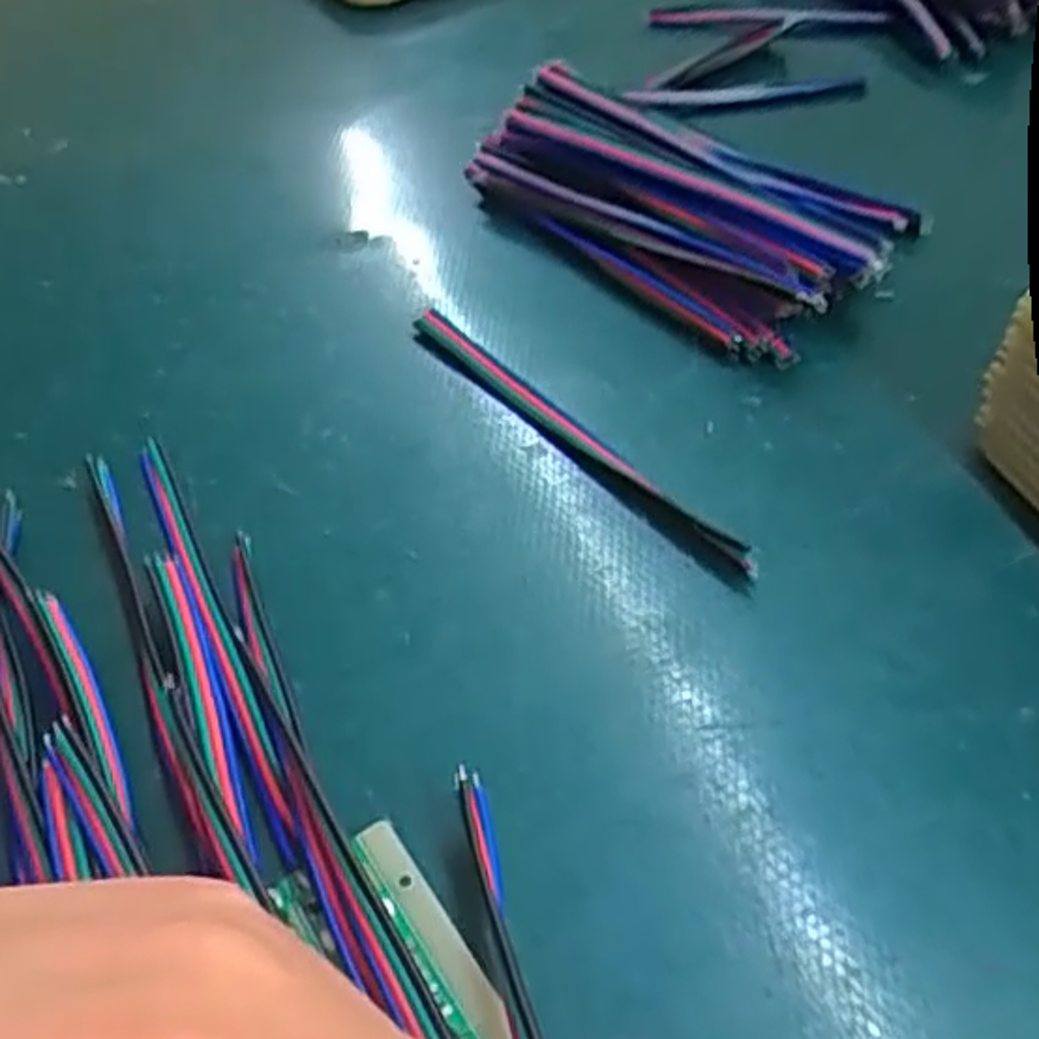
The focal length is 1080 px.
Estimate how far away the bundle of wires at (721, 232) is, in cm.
25.5
